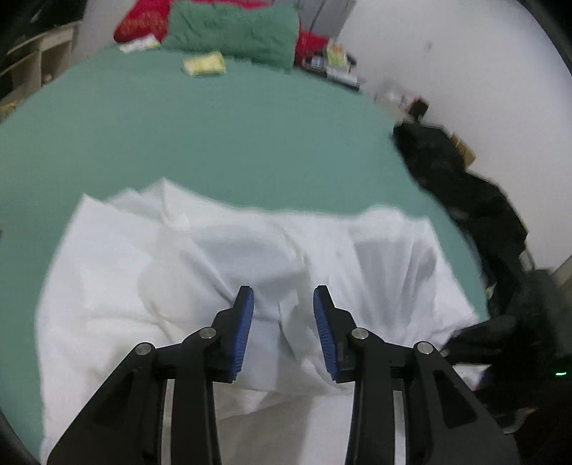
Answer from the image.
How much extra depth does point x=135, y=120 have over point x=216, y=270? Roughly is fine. ~11 cm
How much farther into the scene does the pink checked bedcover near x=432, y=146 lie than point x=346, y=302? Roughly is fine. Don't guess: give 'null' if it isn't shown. null
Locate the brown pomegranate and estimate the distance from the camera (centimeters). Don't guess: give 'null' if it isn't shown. null
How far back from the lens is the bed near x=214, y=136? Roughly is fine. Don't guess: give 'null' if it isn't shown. ~28 cm
